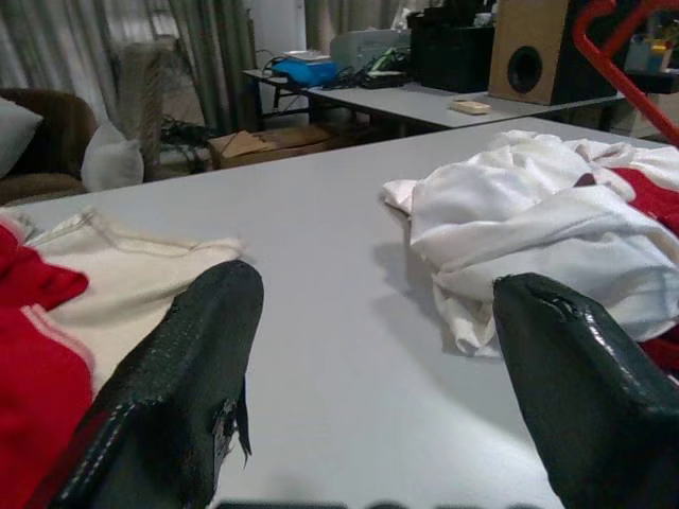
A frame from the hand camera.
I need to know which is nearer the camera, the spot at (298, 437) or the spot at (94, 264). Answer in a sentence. Pretty sure it's the spot at (298, 437).
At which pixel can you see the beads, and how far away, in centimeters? I don't see the beads anywhere in the frame.
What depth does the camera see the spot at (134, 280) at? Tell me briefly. 39.8cm.
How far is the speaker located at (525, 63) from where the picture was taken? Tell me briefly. About 107.2cm from the camera.
